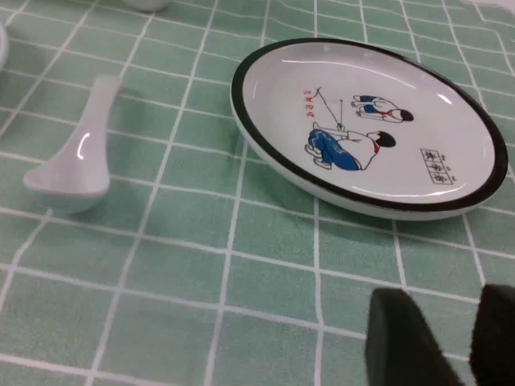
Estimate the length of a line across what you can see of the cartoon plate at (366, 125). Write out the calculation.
Physical size ≈ 19.1 cm
Edges: (236, 70), (497, 189)
Size in pixels = √((497 - 236)² + (189 - 70)²) = 287 px
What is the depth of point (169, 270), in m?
0.259
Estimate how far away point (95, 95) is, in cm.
34.0
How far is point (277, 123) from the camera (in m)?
0.358
